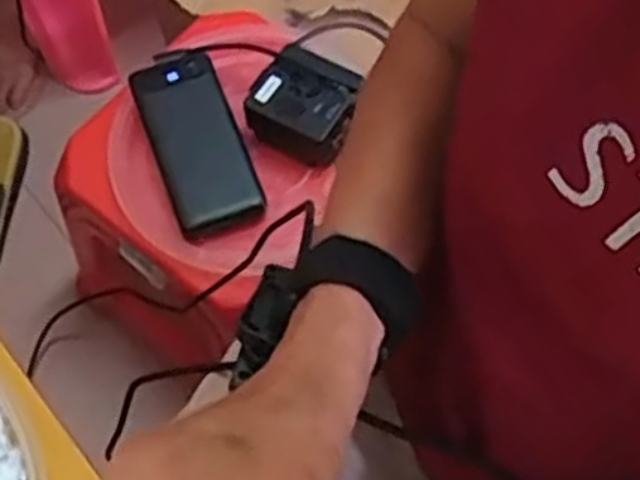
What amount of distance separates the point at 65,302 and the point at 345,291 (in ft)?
2.467

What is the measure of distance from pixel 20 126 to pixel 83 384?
0.339m

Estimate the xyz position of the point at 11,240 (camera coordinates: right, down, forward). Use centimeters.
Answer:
(-36.4, 0.1, 104.5)

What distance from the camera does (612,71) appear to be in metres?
0.261

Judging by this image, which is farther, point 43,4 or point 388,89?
point 43,4

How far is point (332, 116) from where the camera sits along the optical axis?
2.369ft

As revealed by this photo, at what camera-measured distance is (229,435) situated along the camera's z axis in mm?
298

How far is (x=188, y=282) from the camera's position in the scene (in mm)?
732

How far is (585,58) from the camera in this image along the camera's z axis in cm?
26.5

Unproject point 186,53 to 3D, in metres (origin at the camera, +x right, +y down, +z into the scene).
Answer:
(-0.116, -0.161, 0.768)

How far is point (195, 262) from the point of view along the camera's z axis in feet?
2.336

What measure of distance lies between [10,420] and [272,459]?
0.594ft

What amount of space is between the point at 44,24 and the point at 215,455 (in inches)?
32.58

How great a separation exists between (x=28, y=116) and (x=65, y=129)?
0.046 meters

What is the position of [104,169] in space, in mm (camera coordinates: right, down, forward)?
(-178, -58, 730)

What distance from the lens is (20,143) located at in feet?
3.489

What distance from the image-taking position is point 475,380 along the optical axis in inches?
15.10

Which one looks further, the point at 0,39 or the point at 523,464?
the point at 0,39

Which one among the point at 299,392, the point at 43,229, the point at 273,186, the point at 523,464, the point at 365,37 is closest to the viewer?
the point at 299,392

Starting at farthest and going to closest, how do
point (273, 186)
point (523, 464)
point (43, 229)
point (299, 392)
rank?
point (43, 229) > point (273, 186) > point (523, 464) > point (299, 392)

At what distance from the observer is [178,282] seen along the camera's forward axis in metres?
0.737

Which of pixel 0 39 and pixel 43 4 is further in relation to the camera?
pixel 0 39

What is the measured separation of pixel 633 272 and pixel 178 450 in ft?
0.522
